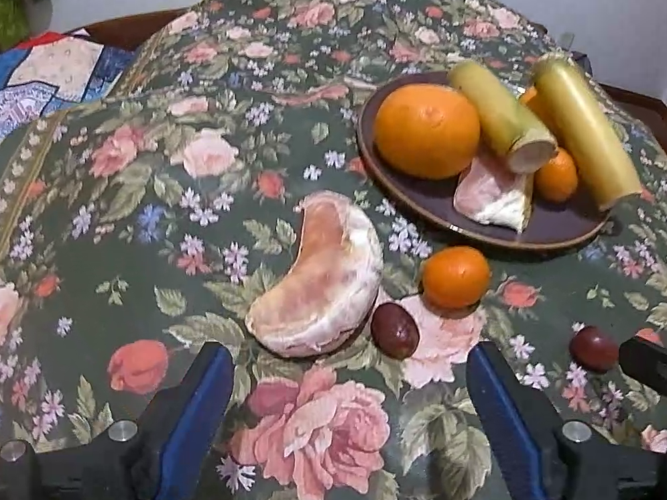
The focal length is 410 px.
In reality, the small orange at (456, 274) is 0.034 m wide.
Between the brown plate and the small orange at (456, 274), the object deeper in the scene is the brown plate.
